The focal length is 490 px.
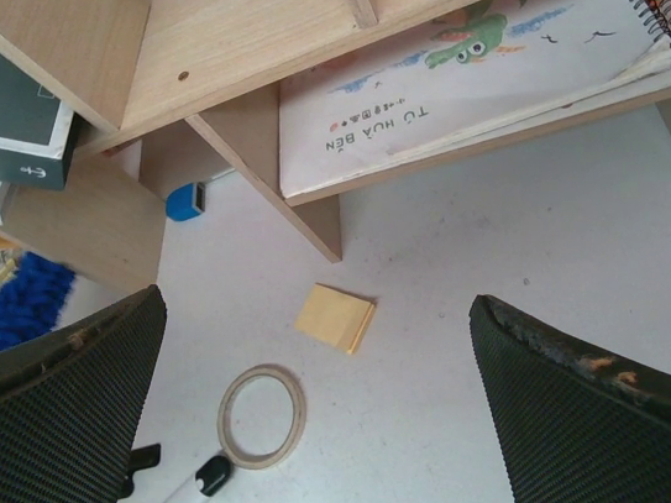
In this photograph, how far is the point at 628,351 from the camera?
0.370 meters

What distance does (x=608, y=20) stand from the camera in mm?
331

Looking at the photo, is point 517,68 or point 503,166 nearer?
point 517,68

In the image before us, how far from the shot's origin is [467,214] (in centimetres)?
47.3

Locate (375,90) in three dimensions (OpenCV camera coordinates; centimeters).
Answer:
(3.2, -13.1, 39.8)

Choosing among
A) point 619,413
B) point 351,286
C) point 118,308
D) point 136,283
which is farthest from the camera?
point 136,283

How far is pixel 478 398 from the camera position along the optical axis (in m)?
0.398

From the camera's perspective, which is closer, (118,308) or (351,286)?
(118,308)

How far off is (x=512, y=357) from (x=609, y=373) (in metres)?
0.035

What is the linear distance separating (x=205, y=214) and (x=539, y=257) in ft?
1.307

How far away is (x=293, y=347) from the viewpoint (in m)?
0.487

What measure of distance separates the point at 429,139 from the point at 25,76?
27.3 centimetres

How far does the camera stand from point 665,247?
39.0 centimetres

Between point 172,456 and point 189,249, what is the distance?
243 mm

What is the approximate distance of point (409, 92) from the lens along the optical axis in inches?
15.00

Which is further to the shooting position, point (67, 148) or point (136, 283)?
point (136, 283)

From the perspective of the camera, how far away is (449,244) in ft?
1.533

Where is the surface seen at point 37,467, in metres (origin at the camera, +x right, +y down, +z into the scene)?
(-0.052, 0.037, 0.083)

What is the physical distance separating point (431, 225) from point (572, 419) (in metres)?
0.398

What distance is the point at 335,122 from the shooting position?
402mm

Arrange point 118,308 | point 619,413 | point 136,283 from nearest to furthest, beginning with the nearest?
point 619,413
point 118,308
point 136,283

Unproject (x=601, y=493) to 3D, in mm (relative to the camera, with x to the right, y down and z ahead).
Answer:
(45, 41, 83)

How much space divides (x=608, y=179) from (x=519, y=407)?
0.384 m
